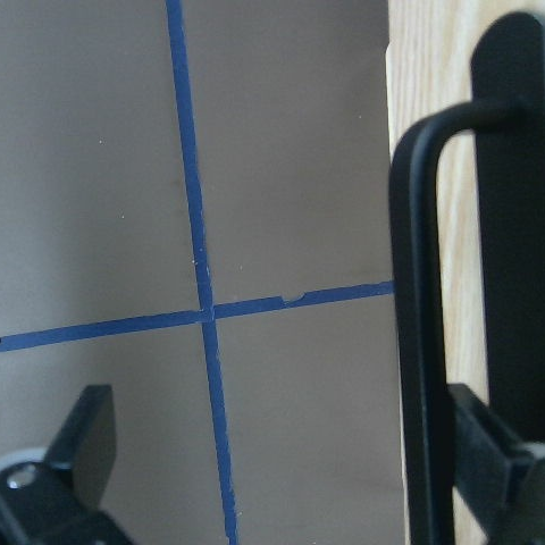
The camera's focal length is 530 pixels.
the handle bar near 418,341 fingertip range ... 4.8 cm
